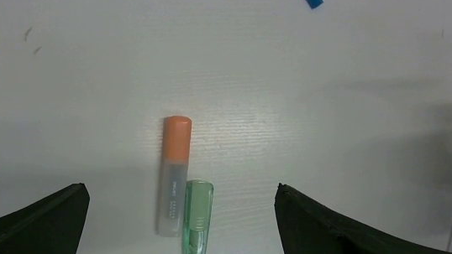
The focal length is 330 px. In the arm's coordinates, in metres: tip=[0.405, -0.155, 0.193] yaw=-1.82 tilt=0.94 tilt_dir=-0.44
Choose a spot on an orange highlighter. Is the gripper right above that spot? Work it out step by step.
Orange highlighter: at (177, 129)
Spot straight below the gripper: (140, 177)
Gap right in the image ≈ 0.033 m
Gap up in the image ≈ 0.045 m
Image right, in the arm's axes = (cos(yaw), sin(yaw)) = (cos(-1.82), sin(-1.82)) = (-0.247, -0.969)
Image up, in the arm's axes = (-sin(yaw), cos(yaw)) = (0.969, -0.247)
Move = gap right × image right + gap up × image up = 0.033 × (-0.247, -0.969) + 0.045 × (0.969, -0.247) = (0.035, -0.043) m
New position = tip + move = (0.405, -0.155) + (0.035, -0.043) = (0.440, -0.198) m
Distance to move = √(0.035² + (-0.043)²) = 0.055 m
Lined up (within 0.02 m)? 0.055 ≥ 0.02, so no
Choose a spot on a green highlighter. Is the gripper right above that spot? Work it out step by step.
Green highlighter: at (200, 191)
Spot straight below the gripper: (140, 177)
Gap right in the image ≈ 0.057 m
Gap up in the image ≈ -0.014 m
Image right, in the arm's axes = (cos(yaw), sin(yaw)) = (cos(-1.82), sin(-1.82)) = (-0.247, -0.969)
Image up, in the arm's axes = (-sin(yaw), cos(yaw)) = (0.969, -0.247)
Move = gap right × image right + gap up × image up = 0.057 × (-0.247, -0.969) + (-0.014) × (0.969, -0.247) = (-0.028, -0.052) m
New position = tip + move = (0.405, -0.155) + (-0.028, -0.052) = (0.377, -0.207) m
Distance to move = √((-0.028)² + (-0.052)²) = 0.059 m
Lined up (within 0.02 m)? 0.059 ≥ 0.02, so no
